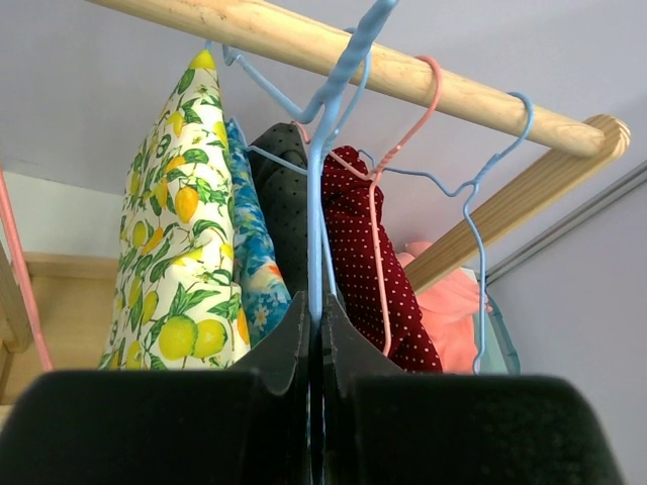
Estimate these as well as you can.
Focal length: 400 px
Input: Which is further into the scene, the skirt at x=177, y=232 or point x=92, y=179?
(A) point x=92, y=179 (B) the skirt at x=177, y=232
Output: (A)
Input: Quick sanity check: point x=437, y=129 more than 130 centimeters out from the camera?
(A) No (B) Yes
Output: (A)
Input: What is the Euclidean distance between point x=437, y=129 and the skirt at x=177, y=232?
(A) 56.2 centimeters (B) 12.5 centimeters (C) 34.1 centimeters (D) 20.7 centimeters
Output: (A)
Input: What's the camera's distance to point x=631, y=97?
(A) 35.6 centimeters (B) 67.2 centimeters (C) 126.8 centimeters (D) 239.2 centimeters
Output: (B)
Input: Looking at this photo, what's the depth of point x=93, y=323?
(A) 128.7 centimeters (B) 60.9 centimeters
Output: (B)
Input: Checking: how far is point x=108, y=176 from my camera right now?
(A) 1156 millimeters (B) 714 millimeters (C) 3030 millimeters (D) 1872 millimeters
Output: (B)
